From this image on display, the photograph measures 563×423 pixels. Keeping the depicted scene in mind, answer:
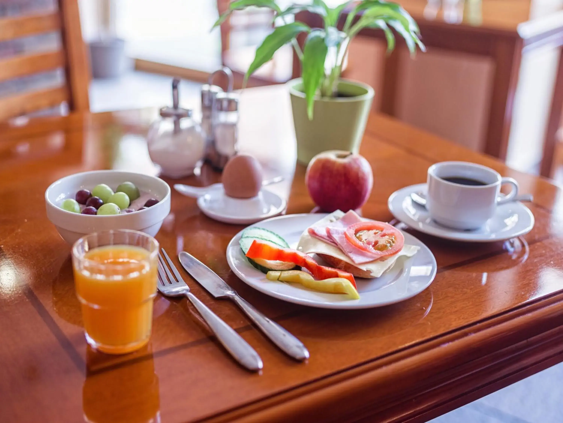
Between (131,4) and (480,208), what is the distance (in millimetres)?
4504

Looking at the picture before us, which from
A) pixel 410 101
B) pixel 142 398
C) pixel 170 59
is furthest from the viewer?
pixel 170 59

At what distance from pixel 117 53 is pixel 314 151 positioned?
3.53m

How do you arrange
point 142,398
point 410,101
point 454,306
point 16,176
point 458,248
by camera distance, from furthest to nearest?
point 410,101 → point 16,176 → point 458,248 → point 454,306 → point 142,398

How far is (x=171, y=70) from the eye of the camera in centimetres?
450

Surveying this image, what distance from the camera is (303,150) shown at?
114 centimetres

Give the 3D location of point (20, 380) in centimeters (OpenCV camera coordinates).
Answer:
(-24, 15, 54)

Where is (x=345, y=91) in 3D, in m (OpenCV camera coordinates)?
(0.13, -0.24, 1.19)

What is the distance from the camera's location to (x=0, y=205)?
2.98 ft

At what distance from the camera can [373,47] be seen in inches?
119

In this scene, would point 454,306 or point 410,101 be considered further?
point 410,101

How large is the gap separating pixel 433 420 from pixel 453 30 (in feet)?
4.30

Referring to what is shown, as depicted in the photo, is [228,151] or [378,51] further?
[378,51]

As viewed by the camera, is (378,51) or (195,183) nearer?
(195,183)

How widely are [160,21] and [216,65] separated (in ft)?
3.36

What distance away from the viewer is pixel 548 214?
0.95m

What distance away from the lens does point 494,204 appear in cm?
84

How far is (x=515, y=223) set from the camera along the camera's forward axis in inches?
34.4

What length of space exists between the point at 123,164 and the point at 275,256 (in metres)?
0.50

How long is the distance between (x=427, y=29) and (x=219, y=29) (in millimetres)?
1326

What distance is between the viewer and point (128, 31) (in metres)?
4.82

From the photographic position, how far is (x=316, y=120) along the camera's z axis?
1104 mm

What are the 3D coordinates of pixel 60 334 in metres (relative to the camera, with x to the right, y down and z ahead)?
(-0.23, 0.13, 0.61)
